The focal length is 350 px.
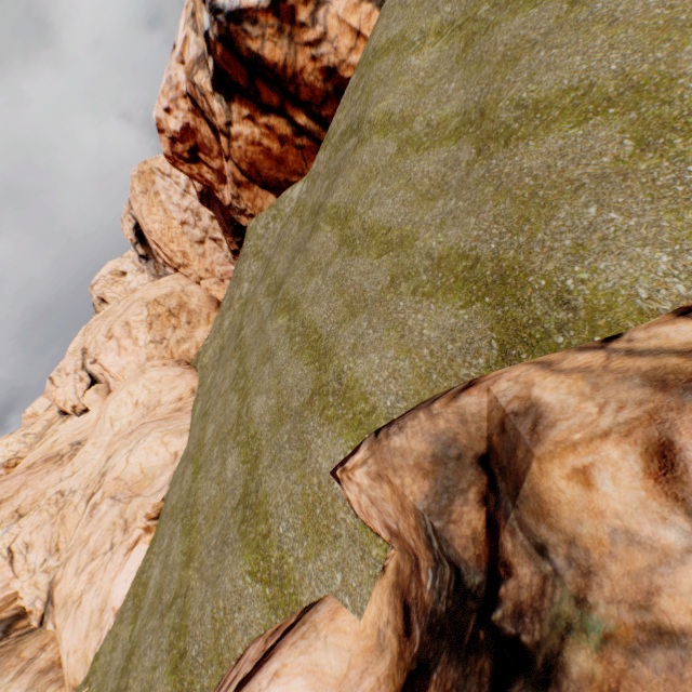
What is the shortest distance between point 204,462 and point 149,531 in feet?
13.4

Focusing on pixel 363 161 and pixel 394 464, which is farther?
pixel 363 161

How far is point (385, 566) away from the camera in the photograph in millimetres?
4883

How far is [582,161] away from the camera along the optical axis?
4934 mm

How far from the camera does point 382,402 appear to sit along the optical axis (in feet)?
20.1

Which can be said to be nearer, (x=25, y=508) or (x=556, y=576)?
(x=556, y=576)

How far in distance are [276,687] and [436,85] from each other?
1295cm

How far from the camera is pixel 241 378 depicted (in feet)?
40.8

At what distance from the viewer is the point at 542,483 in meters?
2.73

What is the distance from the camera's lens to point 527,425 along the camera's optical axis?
3.15 m

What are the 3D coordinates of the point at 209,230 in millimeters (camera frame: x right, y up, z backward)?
(-24522, 20645, -62031)

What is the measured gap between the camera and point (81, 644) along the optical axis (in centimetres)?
1195

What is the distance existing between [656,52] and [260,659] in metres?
10.3

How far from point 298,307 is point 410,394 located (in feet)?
18.4

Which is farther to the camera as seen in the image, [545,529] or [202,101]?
[202,101]

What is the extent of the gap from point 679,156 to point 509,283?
7.41ft

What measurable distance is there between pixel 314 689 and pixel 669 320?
5.66m

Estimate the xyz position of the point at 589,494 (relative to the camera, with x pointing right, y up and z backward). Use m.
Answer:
(1.71, -1.04, -2.43)

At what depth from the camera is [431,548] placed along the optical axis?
3863mm

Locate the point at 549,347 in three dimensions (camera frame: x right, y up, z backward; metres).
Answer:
(2.50, -0.02, -4.24)

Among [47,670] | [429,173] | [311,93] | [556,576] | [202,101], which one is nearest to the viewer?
[556,576]

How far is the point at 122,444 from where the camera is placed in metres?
18.8

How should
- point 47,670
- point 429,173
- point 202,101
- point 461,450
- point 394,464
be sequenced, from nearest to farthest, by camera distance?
1. point 461,450
2. point 394,464
3. point 429,173
4. point 47,670
5. point 202,101
